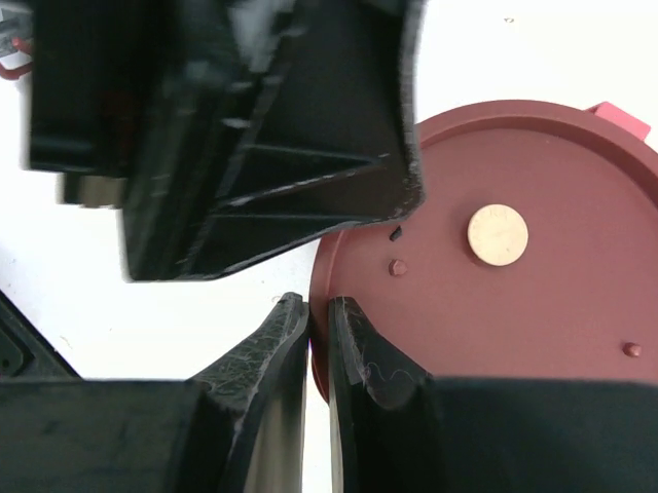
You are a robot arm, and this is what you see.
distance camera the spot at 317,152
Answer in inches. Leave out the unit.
4

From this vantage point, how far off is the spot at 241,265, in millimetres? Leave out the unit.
102

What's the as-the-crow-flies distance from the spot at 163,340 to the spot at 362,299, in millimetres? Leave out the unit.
231

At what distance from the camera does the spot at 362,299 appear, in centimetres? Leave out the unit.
16

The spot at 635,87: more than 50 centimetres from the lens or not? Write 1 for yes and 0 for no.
0

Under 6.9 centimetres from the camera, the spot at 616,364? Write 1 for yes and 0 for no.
0

